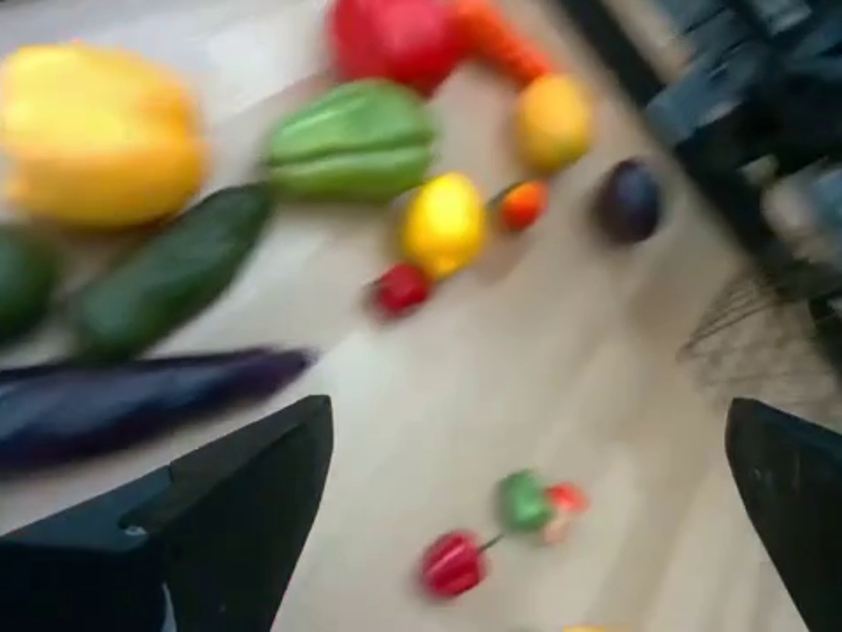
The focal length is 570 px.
Where should a robot be, right or left of the yellow lemon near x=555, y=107, to push it away from the side edge of the picture it's nearest? -> Right
A person stands opposite the camera, facing it. Is 'reach left from the yellow lemon' the right advice for getting the red tomato near x=395, y=37? -> No
If this photo were rotated 180 degrees, would the purple eggplant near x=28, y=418 end up right of centre? -> Yes
From the wrist camera's view, on which side of the gripper, right or left, could another object sit while sharing the purple eggplant's side? -> Left
If this image loads line by line from the bottom up, which of the purple eggplant or the red tomato near x=395, y=37 appears on screen first? -> The purple eggplant
